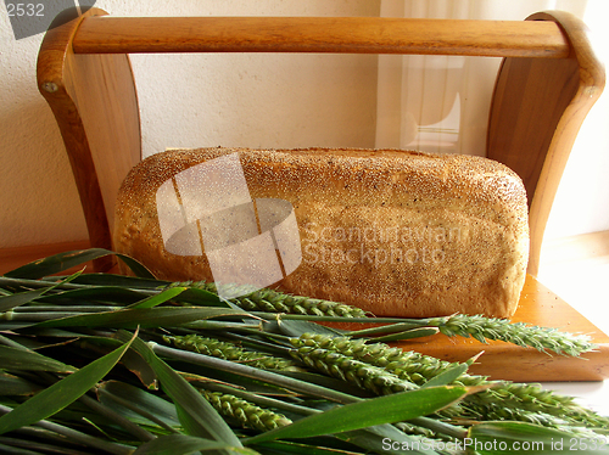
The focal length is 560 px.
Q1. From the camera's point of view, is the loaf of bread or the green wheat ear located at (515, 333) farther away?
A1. the loaf of bread

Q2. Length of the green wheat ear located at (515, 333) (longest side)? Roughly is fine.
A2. 9 cm

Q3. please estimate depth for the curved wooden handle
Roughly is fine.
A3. 45 cm

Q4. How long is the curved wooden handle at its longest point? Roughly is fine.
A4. 39 cm

